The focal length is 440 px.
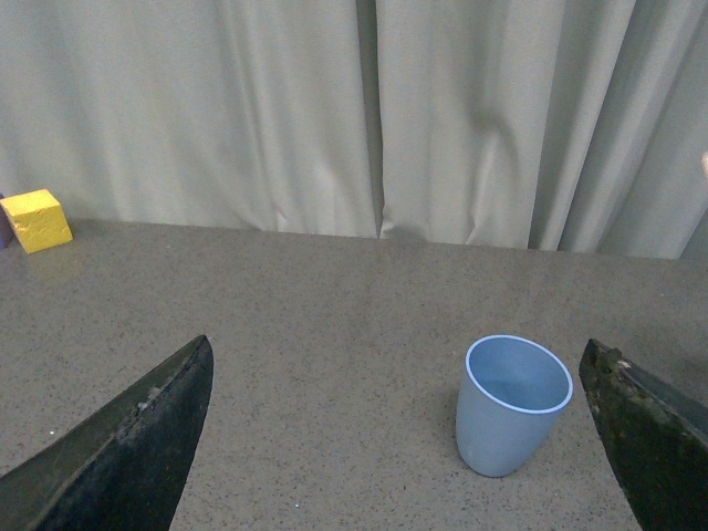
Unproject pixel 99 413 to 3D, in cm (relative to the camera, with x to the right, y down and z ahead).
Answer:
(-4.2, 2.3, 7.2)

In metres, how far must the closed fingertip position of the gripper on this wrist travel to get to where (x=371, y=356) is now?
0.384

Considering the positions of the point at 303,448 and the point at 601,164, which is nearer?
the point at 303,448

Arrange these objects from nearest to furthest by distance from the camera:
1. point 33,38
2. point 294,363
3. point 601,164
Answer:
point 294,363 < point 33,38 < point 601,164

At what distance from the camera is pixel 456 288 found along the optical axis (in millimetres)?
611

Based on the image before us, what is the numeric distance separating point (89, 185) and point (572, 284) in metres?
0.734

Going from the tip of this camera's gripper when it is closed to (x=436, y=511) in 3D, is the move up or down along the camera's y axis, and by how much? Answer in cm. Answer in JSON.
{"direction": "down", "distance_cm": 17.0}

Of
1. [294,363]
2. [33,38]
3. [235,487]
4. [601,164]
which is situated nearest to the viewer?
[235,487]

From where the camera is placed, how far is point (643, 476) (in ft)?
0.255

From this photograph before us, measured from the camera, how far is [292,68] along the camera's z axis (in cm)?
56.0

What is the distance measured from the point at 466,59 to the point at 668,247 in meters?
0.456

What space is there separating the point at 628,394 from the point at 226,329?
47.0cm

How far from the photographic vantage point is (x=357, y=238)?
0.710 meters

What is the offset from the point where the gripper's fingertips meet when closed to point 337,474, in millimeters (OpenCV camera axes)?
(-23, 149, 262)

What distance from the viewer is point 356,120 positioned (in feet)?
1.937

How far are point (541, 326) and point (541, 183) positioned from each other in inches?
9.38

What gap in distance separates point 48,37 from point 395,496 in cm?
65.8

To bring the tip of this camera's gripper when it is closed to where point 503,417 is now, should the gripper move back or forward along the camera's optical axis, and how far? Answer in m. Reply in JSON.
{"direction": "forward", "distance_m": 0.206}

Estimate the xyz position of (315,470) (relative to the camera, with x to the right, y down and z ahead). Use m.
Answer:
(-0.031, 0.165, 0.365)

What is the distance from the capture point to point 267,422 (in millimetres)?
401

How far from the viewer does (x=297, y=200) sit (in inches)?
26.32

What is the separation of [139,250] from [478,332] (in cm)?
48.2

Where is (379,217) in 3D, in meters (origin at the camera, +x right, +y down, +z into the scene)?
(0.041, -0.084, 0.686)

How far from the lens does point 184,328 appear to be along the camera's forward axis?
1.641ft

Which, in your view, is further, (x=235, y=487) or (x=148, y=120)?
(x=148, y=120)

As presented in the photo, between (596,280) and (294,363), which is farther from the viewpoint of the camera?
(596,280)

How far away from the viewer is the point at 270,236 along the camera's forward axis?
2.293ft
